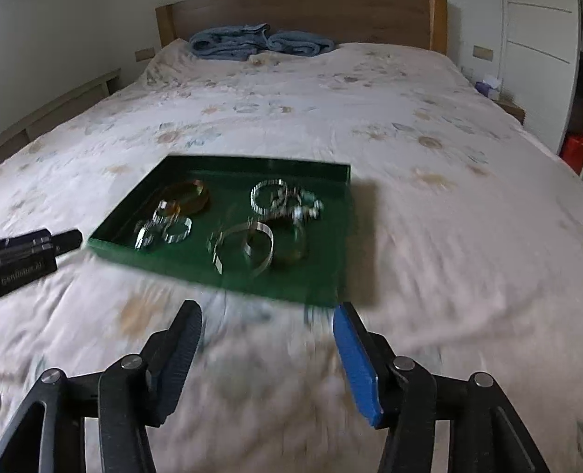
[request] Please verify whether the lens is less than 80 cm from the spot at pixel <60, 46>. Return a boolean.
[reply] False
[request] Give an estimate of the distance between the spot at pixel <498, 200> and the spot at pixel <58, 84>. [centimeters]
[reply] About 207.8 cm apart.
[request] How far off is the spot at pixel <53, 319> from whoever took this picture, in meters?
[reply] Roughly 0.241 m.
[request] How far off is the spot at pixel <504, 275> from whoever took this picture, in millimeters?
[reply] That's 266 mm.
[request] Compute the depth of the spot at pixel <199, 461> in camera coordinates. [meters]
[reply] Depth: 0.158 m.
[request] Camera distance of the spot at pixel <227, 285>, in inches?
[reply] Roughly 10.6 in from the viewpoint.
